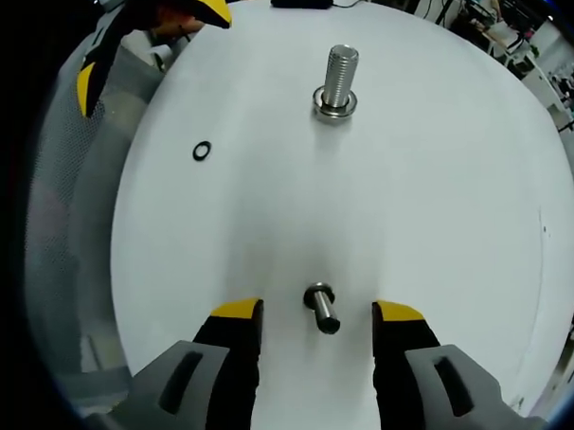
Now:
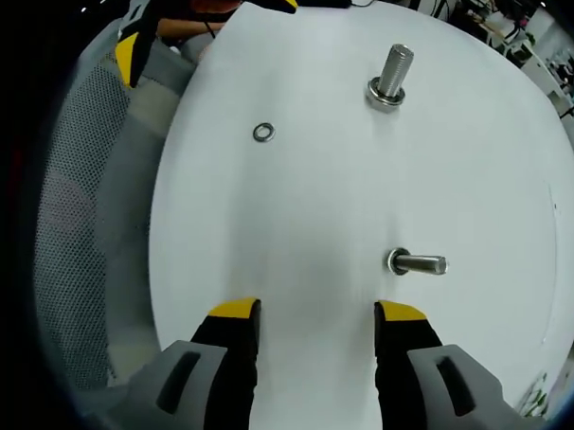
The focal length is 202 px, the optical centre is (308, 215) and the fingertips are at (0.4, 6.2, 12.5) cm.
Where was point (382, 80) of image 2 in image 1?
[326, 89]
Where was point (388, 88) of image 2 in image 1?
[335, 98]
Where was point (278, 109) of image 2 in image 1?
[219, 125]
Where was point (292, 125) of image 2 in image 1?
[229, 143]
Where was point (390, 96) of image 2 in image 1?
[339, 107]
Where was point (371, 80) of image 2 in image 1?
[316, 90]
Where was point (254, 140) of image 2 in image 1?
[194, 159]
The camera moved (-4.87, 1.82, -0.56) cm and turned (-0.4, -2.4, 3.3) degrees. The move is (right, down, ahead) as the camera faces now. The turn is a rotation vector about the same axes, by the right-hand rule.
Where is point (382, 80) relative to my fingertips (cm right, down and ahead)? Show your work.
Same point in image 1: (326, 89)
Lens distortion: too large to triangulate
Depth by eye ≈ 13.4 cm
Right of the camera ≈ 6.3 cm
Down from the camera ≈ -11.5 cm
From the fingertips = (right, down, depth) - fingertips = (6.3, -11.5, 13.4) - (0.4, 6.2, 12.5) = (5.9, -17.7, 0.9) cm
Would the fingertips close on that exact spot? no
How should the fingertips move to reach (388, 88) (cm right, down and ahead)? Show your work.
Same point in image 1: (335, 98)
Lens distortion: too large to triangulate
Depth by eye ≈ 13.7 cm
Right of the camera ≈ 6.9 cm
Down from the camera ≈ -10.9 cm
From the fingertips = (right, down, depth) - fingertips = (6.9, -10.9, 13.7) - (0.4, 6.2, 12.5) = (6.5, -17.1, 1.2) cm
Would the fingertips close on that exact spot? no
